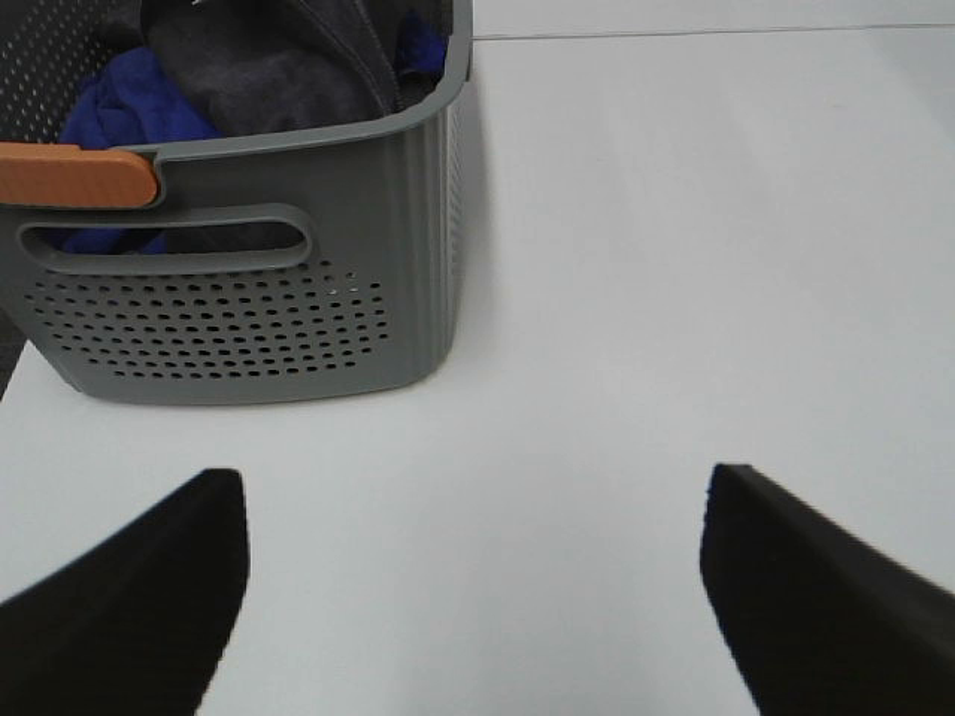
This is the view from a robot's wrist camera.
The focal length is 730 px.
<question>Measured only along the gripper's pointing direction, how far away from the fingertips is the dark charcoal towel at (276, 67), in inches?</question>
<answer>The dark charcoal towel at (276, 67): 14.9 inches.</answer>
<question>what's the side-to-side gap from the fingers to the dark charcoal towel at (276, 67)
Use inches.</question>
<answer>Roughly 4.5 inches to the left.</answer>
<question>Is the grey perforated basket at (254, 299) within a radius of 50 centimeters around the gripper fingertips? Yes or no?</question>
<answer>Yes</answer>
